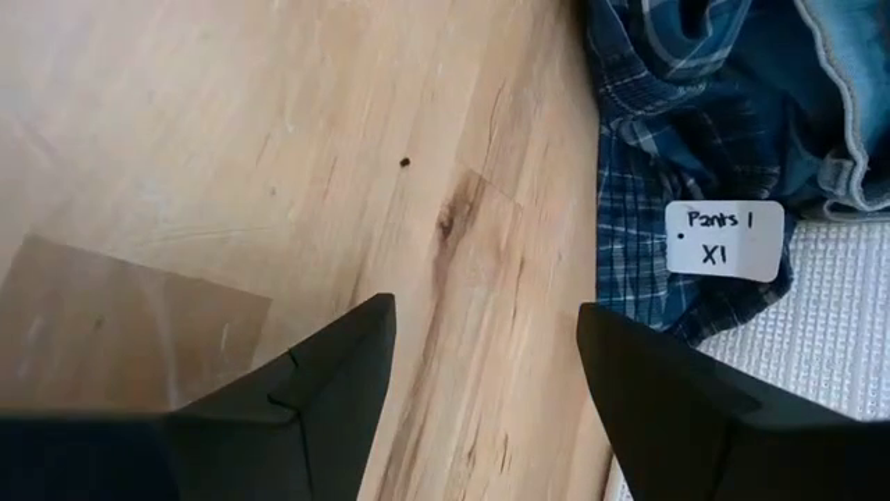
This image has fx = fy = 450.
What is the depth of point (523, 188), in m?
0.181
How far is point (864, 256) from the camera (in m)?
0.212
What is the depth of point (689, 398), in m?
0.066
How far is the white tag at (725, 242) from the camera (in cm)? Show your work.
Real size ≈ 3.4 cm
Edges: (725, 201), (725, 276)
Apparent size = 276 - 201 = 75 px
Depth = focal length × real size / apparent size = 450 × 3.4 / 75 = 20.4 cm
